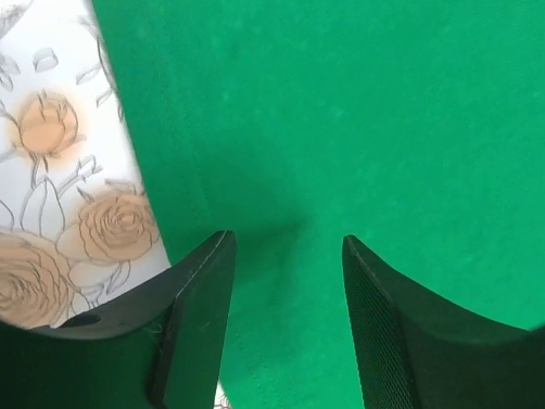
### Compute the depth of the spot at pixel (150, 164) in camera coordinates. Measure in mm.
147mm.

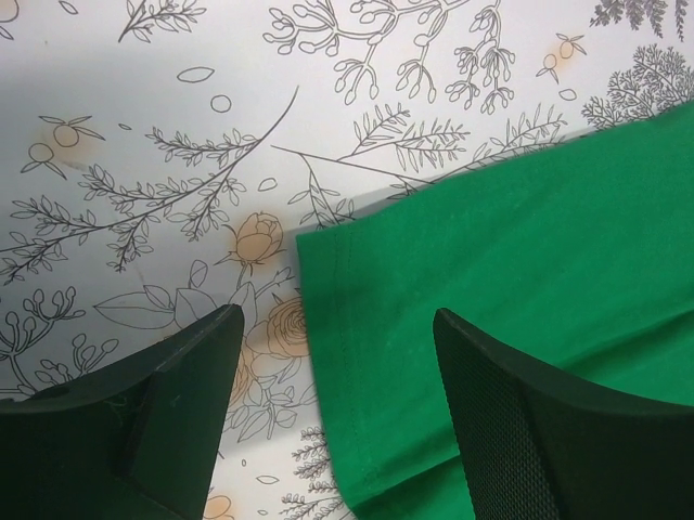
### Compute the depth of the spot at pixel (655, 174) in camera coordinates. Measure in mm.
204mm.

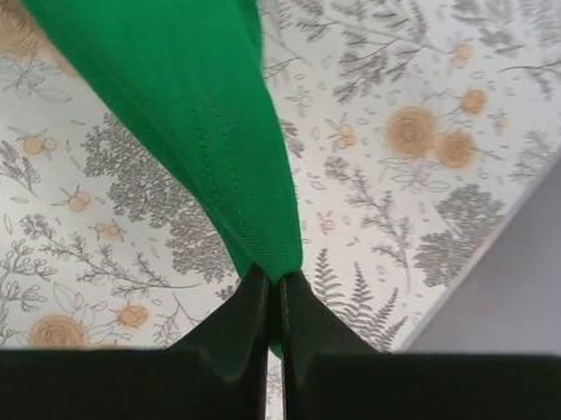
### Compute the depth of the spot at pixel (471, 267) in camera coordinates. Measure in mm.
406mm.

